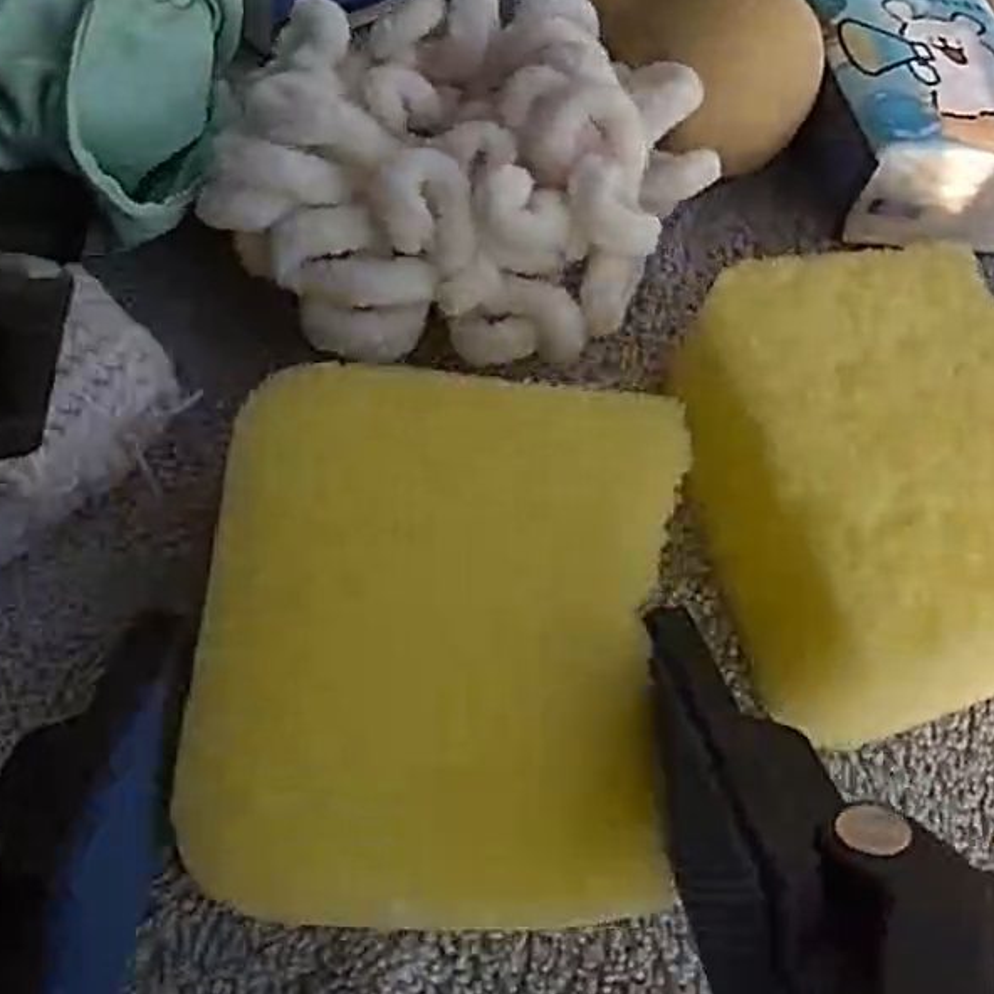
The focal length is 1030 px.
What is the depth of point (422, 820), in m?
0.10
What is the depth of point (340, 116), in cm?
14.1
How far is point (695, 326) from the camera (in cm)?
13.9
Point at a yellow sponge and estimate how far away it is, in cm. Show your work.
Pixel: (418, 734)
Endpoints: (201, 640), (644, 657)
Size in the image = sqrt((644 - 201)^2 + (657 - 640)^2) = 443 px
True size ≈ 4.8 cm
Depth = focal length * true size / size in the image = 1030 * 4.8 / 443 = 11.2 cm
